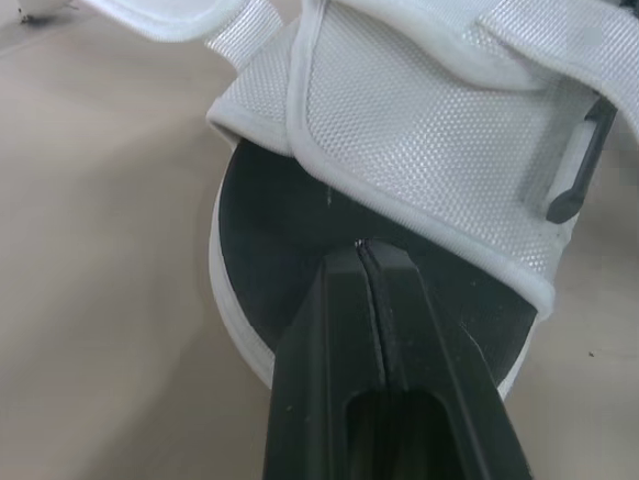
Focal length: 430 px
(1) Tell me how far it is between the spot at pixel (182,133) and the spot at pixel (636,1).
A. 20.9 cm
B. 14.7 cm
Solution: B
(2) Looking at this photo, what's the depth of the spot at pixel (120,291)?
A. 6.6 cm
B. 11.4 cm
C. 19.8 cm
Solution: B
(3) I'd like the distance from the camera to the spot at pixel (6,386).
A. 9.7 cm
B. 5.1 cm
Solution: A
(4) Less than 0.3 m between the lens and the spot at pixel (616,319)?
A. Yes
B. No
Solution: A
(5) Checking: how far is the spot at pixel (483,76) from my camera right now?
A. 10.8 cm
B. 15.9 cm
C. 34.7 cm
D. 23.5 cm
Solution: A
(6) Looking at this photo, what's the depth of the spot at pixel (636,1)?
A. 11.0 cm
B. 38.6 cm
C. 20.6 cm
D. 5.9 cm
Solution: A
